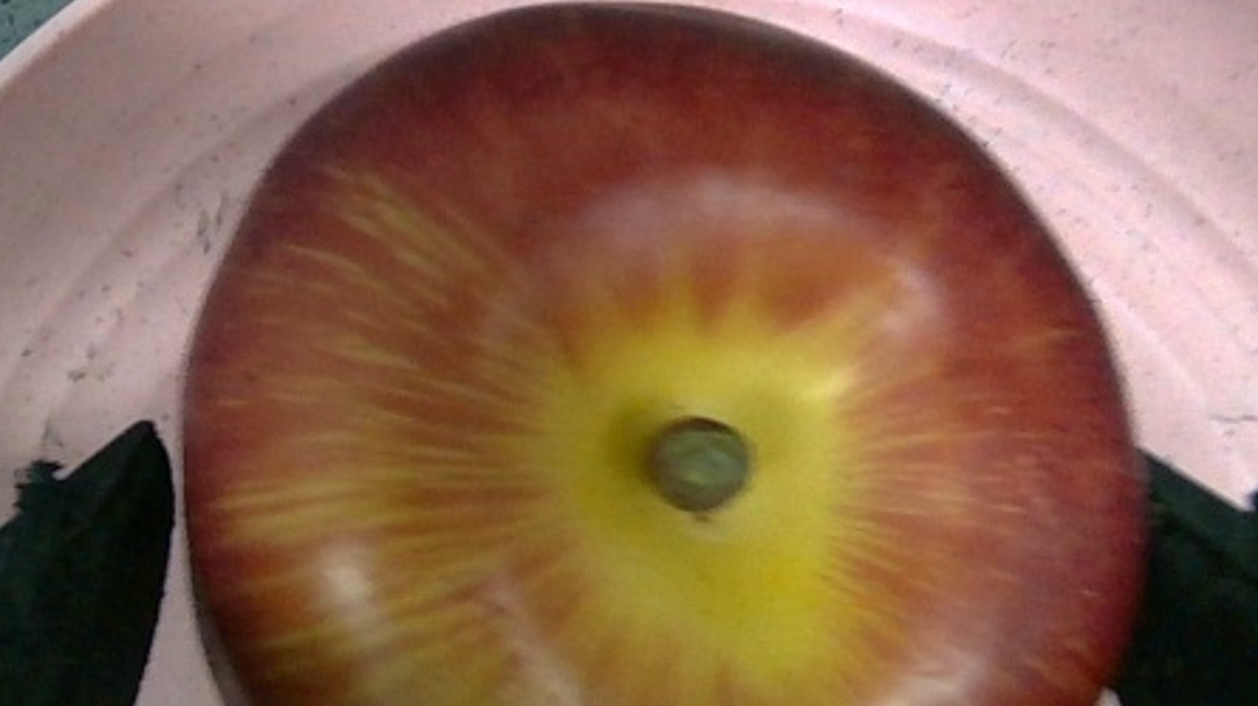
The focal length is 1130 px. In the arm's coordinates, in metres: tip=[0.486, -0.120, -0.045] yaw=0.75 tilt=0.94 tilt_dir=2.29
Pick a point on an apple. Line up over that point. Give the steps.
Apple: at (671, 470)
Where the gripper would land: (613, 463)
Offset right in the picture ≈ -0.001 m
Offset up in the picture ≈ -0.009 m
Picture right, in the arm's axes = (cos(yaw), sin(yaw)) = (cos(0.75), sin(0.75)) = (0.732, 0.682)
Picture up, in the arm's axes = (-sin(yaw), cos(yaw)) = (-0.682, 0.732)
Move = offset right · picture right + offset up · picture up = -0.001 · (0.732, 0.682) + (-0.009) · (-0.682, 0.732) = (0.005, -0.007) m
Target = tip + move = (0.486, -0.120) + (0.005, -0.007) = (0.491, -0.127) m
Length of the move = √(0.005² + (-0.007)²) = 0.009 m
Already lined up (within 0.02 m)? 0.009 < 0.02, so yes
